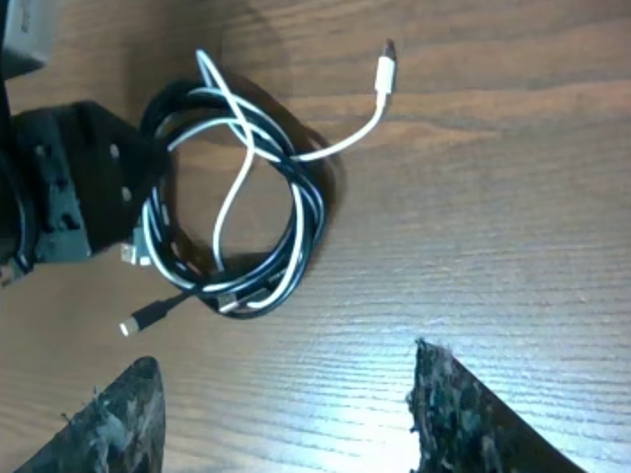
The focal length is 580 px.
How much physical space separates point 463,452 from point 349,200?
9.84 inches

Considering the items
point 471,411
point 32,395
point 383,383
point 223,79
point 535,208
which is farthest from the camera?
point 32,395

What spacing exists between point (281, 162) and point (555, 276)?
149 mm

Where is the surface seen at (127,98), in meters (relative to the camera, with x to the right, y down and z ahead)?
(-0.126, -0.092, 0.372)

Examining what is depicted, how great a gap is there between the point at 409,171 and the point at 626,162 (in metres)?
0.10

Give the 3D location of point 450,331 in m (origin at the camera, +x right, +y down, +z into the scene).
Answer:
(0.068, 0.048, 0.304)

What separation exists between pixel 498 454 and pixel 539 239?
0.768ft

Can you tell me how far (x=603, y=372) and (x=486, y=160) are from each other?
11.2 cm

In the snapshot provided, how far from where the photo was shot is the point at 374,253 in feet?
1.04

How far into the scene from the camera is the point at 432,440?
0.08 metres

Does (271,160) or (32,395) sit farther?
(32,395)

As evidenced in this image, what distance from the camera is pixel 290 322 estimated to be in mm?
337

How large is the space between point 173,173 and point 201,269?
0.209 feet

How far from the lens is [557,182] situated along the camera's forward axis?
281 millimetres

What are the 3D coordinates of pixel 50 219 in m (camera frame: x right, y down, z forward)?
(-0.114, -0.007, 0.240)

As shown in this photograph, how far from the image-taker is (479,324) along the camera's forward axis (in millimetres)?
299

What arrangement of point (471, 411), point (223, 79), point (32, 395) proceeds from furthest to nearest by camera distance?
1. point (32, 395)
2. point (223, 79)
3. point (471, 411)

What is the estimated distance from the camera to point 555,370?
287 millimetres

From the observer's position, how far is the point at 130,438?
0.245 ft

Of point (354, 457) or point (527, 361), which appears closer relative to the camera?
point (527, 361)

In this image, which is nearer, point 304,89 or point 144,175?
point 144,175

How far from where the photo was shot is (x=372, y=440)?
0.32m

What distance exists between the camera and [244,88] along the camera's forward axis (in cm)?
34.0
